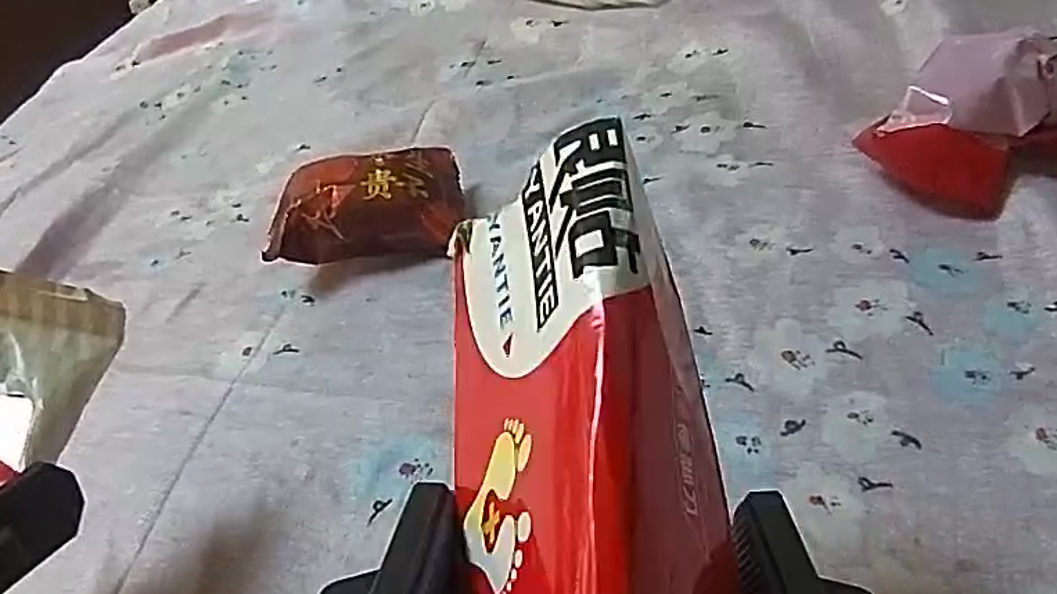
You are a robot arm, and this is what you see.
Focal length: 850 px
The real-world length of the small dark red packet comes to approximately 6.8 cm.
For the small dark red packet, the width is 3.6 cm.
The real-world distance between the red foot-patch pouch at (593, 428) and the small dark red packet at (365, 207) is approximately 20.6 cm.
